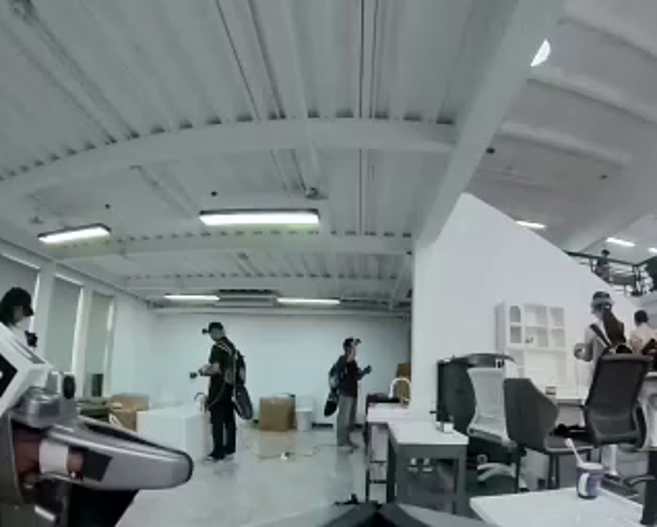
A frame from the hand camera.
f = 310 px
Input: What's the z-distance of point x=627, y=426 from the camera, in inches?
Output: 50.1 in
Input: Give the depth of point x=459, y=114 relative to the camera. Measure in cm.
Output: 196.3 cm
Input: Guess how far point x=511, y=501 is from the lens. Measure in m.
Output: 0.573 m
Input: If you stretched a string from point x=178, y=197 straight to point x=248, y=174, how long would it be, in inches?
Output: 34.7 in
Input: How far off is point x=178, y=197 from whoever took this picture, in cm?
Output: 324.5 cm
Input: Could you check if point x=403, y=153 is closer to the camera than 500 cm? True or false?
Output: true
